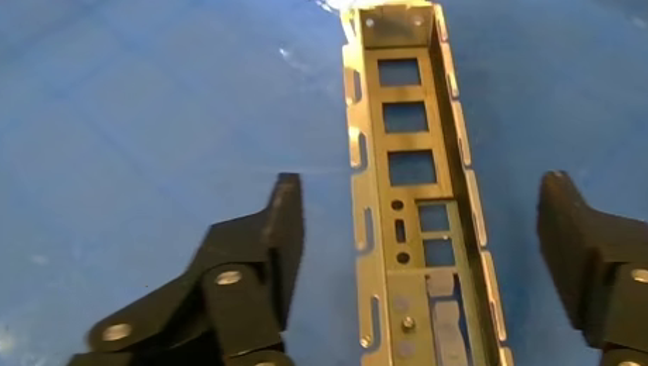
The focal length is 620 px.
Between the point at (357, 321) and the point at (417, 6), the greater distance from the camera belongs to the point at (417, 6).
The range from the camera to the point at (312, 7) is 24.2 centimetres.
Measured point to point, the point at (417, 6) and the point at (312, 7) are 5.5 centimetres apart.
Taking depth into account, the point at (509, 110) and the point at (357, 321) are 9.1 centimetres apart.
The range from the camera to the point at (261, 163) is 20.3 centimetres.
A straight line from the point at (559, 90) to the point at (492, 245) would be 6.8 centimetres long.
